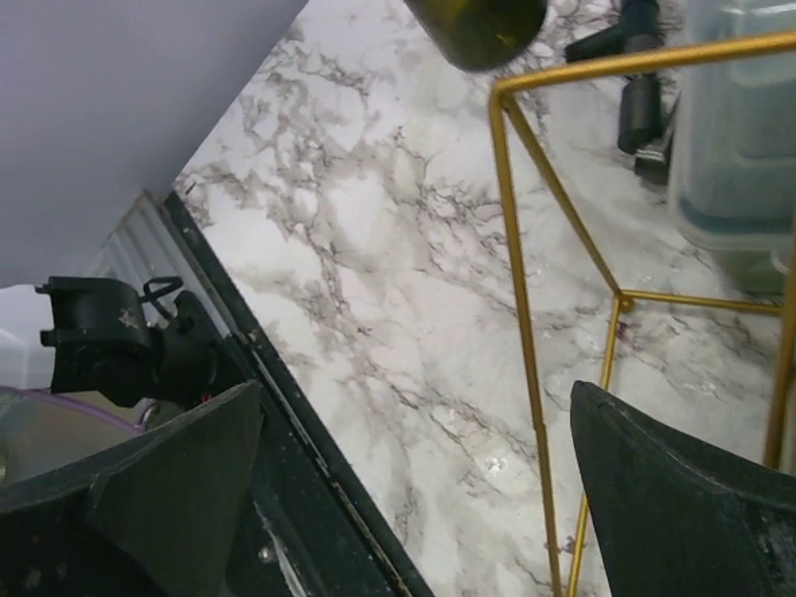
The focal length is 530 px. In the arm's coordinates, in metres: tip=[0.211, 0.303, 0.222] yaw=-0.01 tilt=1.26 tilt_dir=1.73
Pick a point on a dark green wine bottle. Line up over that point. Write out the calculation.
Dark green wine bottle: pixel (479, 34)
Going straight down, the gripper lands at: (588, 459)
Gap right in the image ~ -0.007 m
Gap up in the image ~ 0.225 m
Image right, in the arm's axes = (cos(yaw), sin(yaw)) = (cos(-0.01), sin(-0.01)) = (1.000, -0.010)
Image up, in the arm's axes = (-sin(yaw), cos(yaw)) = (0.010, 1.000)
Move = gap right * image right + gap up * image up = -0.007 * (1.000, -0.010) + 0.225 * (0.010, 1.000) = (-0.005, 0.225) m
Target = tip + move = (0.211, 0.303) + (-0.005, 0.225) = (0.206, 0.528) m
Distance to move = sqrt((-0.005)**2 + 0.225**2) = 0.225 m
Lined up already (within 0.02 m)? 0.225 >= 0.02, so no
